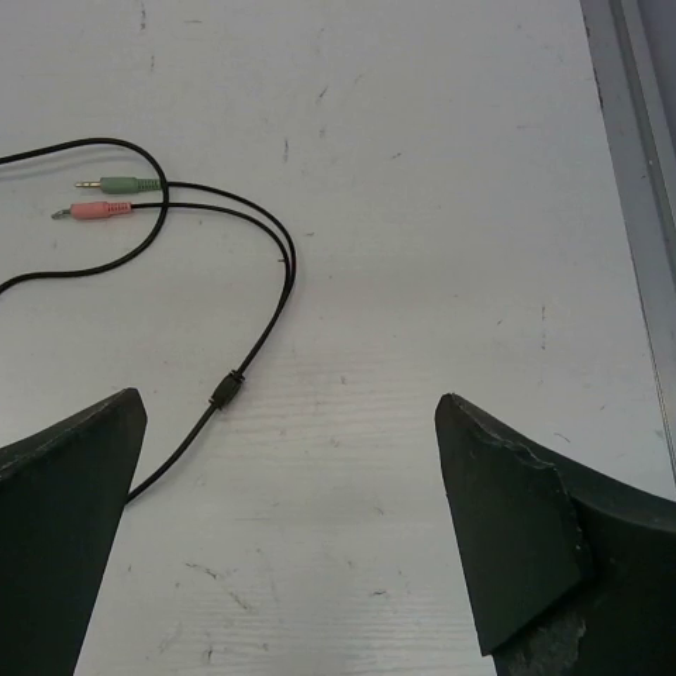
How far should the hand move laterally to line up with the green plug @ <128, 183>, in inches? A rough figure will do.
4 in to the left
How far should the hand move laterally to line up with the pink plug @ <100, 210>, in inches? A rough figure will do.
4 in to the left
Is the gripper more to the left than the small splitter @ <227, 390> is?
no
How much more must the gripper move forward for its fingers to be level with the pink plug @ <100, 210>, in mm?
168 mm
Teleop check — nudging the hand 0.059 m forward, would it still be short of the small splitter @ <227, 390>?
yes
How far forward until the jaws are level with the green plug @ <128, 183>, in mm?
183 mm
